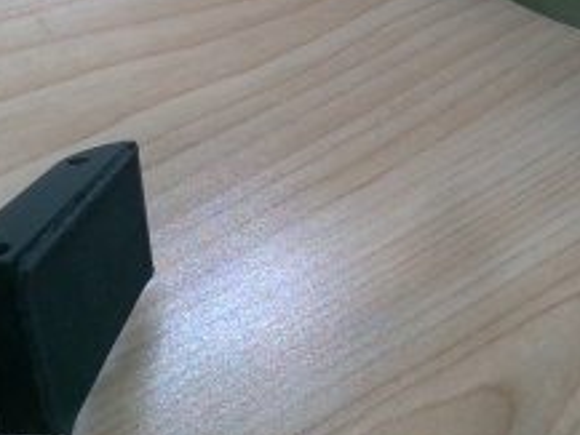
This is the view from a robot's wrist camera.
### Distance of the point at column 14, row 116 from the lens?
Roughly 136 mm.

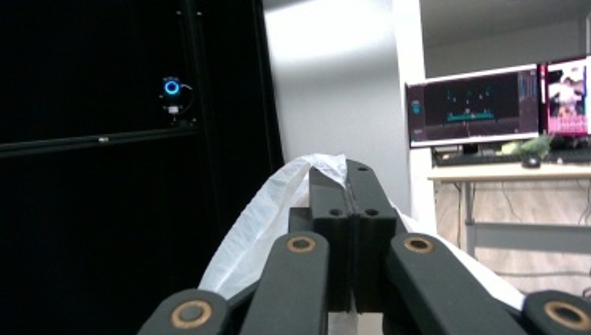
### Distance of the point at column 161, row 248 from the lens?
Roughly 1507 mm.

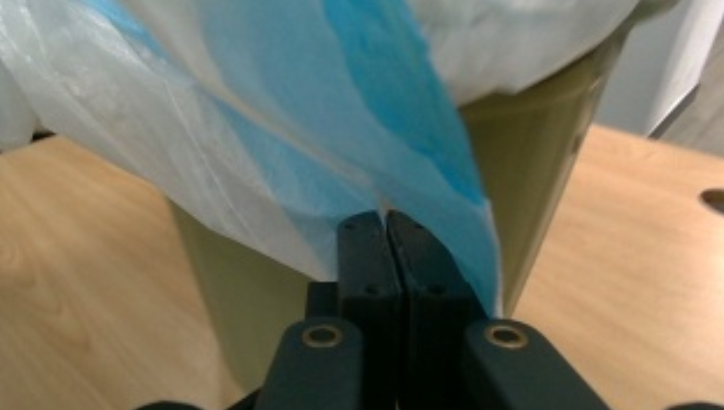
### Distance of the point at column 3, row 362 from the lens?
Roughly 267 mm.

